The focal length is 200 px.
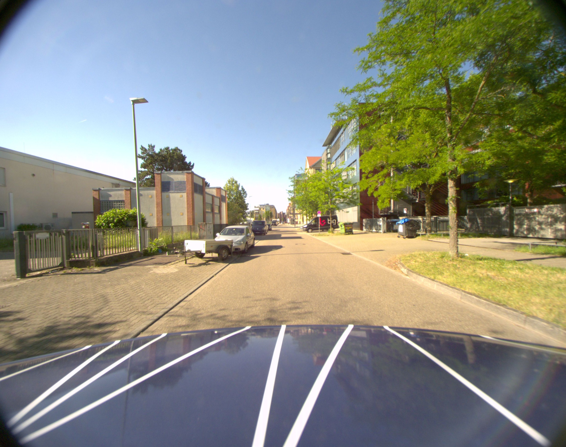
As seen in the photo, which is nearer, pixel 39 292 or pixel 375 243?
pixel 39 292

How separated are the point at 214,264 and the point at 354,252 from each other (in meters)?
7.05

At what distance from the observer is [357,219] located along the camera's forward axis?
91.6 feet

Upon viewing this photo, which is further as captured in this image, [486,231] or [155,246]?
[486,231]

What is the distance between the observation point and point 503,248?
9.95 metres

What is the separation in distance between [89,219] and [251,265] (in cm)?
2238

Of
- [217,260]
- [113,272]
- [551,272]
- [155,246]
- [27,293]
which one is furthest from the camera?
[155,246]

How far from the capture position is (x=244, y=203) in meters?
61.6

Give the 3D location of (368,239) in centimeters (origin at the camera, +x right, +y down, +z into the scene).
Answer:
(707, 113, 1660)

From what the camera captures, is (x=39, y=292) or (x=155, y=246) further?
(x=155, y=246)

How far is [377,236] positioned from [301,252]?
448 inches

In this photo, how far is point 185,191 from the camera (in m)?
17.8

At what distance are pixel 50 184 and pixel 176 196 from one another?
46.2 ft

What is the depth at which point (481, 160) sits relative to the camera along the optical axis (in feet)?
37.5

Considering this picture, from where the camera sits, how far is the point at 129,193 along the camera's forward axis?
57.9ft

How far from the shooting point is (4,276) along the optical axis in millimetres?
6482

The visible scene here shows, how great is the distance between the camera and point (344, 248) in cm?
1225

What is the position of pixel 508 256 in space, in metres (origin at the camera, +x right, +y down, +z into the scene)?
(9.25, 1.26, 8.20)

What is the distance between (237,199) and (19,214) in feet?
126

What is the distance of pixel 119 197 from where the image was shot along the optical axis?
1770 cm

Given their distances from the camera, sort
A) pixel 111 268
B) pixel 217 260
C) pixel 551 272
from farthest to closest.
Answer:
1. pixel 217 260
2. pixel 111 268
3. pixel 551 272

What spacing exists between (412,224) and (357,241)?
4.09m

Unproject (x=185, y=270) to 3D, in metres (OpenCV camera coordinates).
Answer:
(-3.52, 1.61, 7.07)
